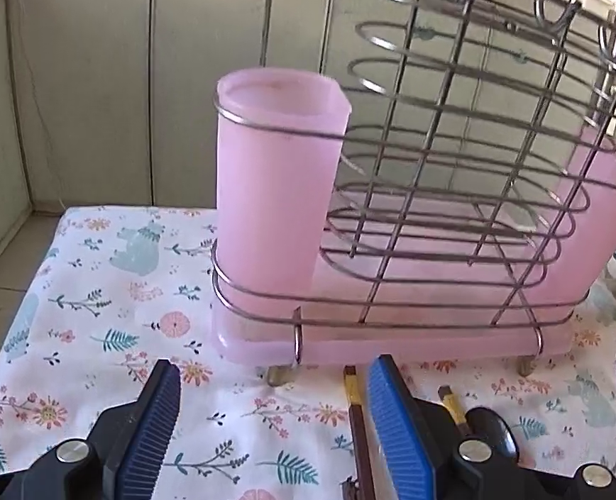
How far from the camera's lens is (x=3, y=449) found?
17.6 cm

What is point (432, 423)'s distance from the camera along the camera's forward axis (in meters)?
0.09

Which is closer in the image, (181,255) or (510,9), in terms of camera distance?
(181,255)

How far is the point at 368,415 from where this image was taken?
247 millimetres

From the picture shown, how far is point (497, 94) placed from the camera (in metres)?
0.99

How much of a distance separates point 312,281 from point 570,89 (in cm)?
112.8

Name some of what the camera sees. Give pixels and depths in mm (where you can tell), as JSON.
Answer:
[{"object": "wire utensil rack", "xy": [458, 156]}, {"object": "dark spoon", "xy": [488, 426], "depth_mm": 235}, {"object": "floral cloth", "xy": [245, 496], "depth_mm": 197}]

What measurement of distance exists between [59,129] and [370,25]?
2.637 ft

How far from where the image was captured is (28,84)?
2.859 feet

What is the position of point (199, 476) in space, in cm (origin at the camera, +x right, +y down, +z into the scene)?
(-5.4, 11.8, 20.0)

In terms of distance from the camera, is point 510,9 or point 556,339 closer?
point 556,339

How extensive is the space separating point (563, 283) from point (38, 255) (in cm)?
112.7

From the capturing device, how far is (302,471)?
0.21 metres

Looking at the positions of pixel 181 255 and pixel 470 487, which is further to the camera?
pixel 181 255

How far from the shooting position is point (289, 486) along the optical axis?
206 mm

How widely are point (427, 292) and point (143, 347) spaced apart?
190mm

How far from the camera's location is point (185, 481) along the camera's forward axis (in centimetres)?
19.6

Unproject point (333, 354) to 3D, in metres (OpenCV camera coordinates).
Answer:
(0.015, 0.061, 0.249)
